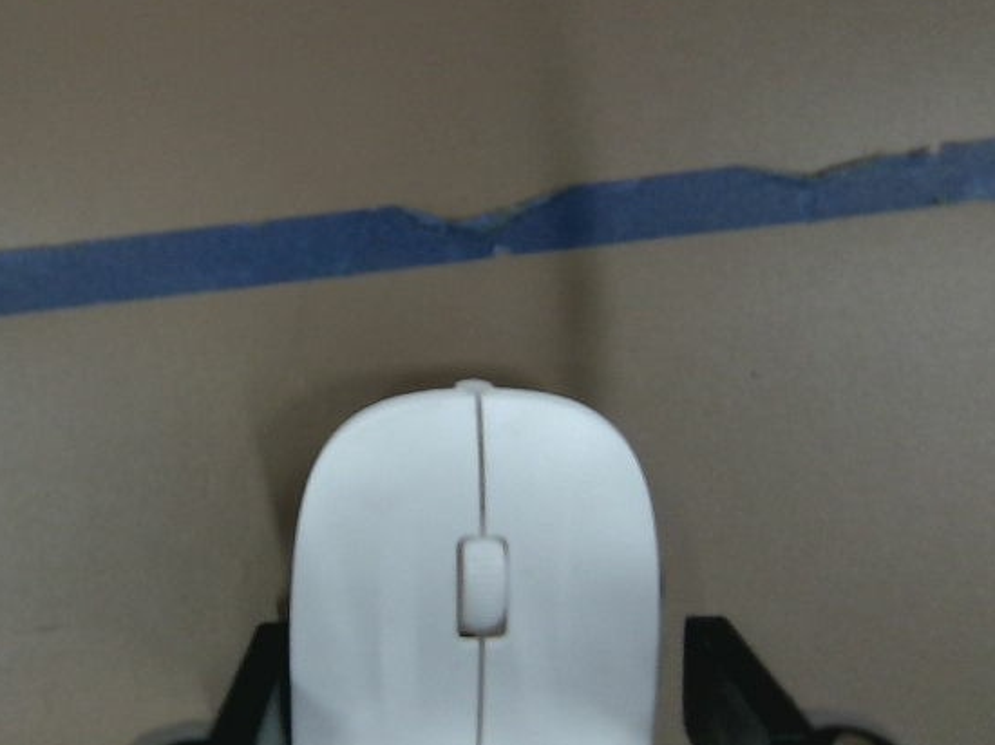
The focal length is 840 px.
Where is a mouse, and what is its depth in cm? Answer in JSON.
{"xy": [478, 568], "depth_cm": 13.1}
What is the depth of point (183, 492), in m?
0.141
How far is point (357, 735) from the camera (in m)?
0.133
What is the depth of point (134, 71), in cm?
12.2
